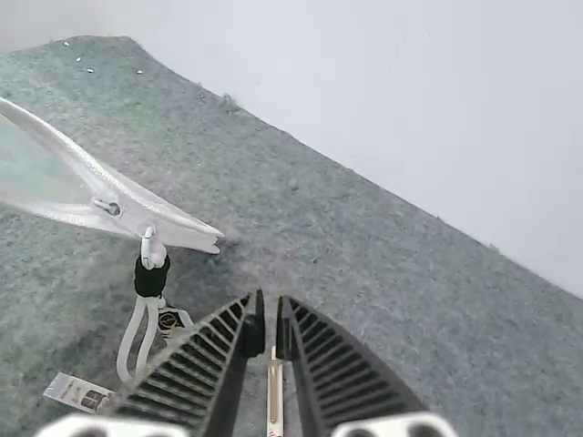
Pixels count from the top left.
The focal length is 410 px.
(1) How far back from the lens is the point at 406,280 (centimetres)? Reply in plain English.
Solution: The estimated depth of the point at 406,280 from the camera is 43.3 cm.
(2) Depth-wise, which is further back, the pale wall at 410,109 or the point at 430,361? Reply in plain English.
Solution: Of the pale wall at 410,109 and the point at 430,361, the camera is farther from the pale wall at 410,109.
(3) Please verify whether the lens is less than 30 cm from the point at 457,272. Reply YES or NO.
Solution: NO
(4) I want to know how far the point at 64,337 is from the camera. Report lengths in centimetres. Reply in plain English.
Solution: The depth at the point at 64,337 is 29.9 cm.
(5) Please tell me the depth of the point at 275,127 as seen from the camera. Report lengths in centimetres. Reply in plain English.
Solution: Seen from the camera, the point at 275,127 lies at a depth of 60.9 cm.
(6) Order the point at 68,344 and the point at 428,302 by distance to the camera: which is closest? Reply in plain English.
Solution: Measured from the camera, the closer of the point at 68,344 and the point at 428,302 is the point at 68,344.
(7) Distance, the pale wall at 410,109 to the point at 64,337 (centimetres)? Reply in plain English.
Solution: A straight line from the pale wall at 410,109 to the point at 64,337 would be 42.0 cm long.
